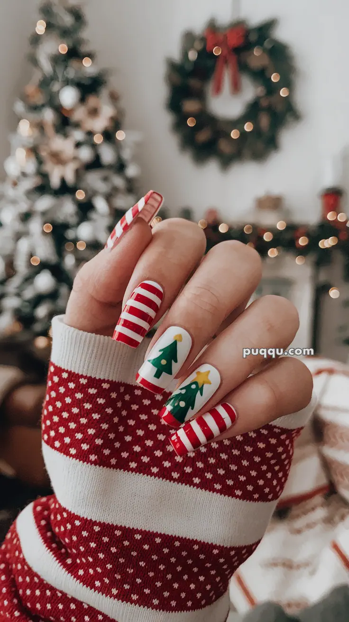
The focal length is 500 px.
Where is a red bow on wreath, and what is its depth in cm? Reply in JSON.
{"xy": [225, 55], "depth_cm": 192.2}
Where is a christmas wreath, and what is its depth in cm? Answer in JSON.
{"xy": [211, 69], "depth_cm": 199.2}
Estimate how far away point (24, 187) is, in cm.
169.4
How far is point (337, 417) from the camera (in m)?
0.855
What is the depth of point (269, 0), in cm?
189.3
